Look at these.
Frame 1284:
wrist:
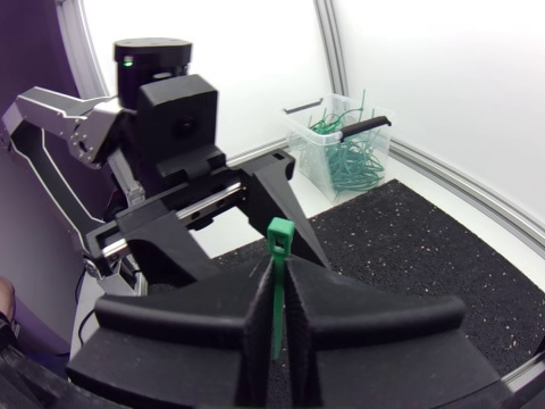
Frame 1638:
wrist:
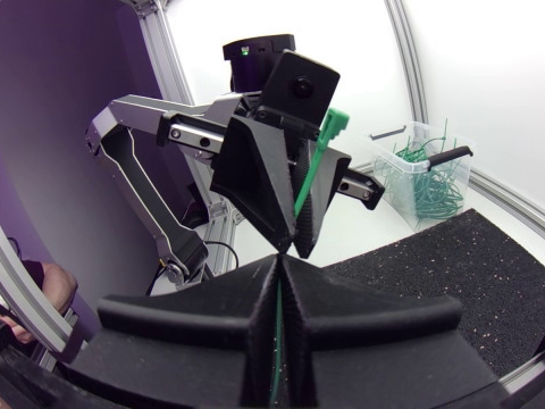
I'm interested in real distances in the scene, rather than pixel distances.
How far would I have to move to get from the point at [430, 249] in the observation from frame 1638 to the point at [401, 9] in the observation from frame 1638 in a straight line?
0.72 m
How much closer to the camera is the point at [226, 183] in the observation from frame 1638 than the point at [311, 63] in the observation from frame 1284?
0.58 m
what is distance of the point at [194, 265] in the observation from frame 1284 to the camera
0.12 m
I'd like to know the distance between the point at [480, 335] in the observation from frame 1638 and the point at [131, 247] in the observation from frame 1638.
1.82 m
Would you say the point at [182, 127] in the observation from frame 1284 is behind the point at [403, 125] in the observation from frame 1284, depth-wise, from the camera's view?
No
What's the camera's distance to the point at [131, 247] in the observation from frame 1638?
1.55 m
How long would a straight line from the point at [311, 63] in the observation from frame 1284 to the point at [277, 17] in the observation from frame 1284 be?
0.19 m
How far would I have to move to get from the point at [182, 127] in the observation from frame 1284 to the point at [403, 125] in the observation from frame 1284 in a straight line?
0.65 m
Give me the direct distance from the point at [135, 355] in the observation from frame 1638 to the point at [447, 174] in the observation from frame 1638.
0.56 m
